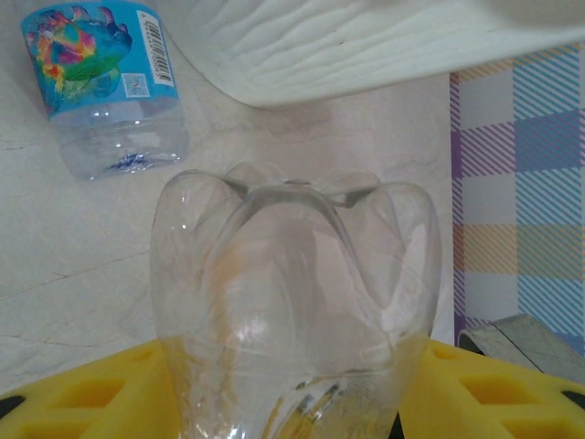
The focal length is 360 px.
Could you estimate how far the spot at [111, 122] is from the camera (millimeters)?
That's 184 mm.

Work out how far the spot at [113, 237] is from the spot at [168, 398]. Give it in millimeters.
That's roughly 188 mm.

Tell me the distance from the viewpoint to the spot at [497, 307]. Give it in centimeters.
Close to 63.8 cm.

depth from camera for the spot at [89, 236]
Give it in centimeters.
Roughly 23.0 cm from the viewpoint.

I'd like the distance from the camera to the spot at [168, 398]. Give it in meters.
Looks like 0.077 m.

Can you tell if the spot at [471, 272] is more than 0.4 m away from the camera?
Yes

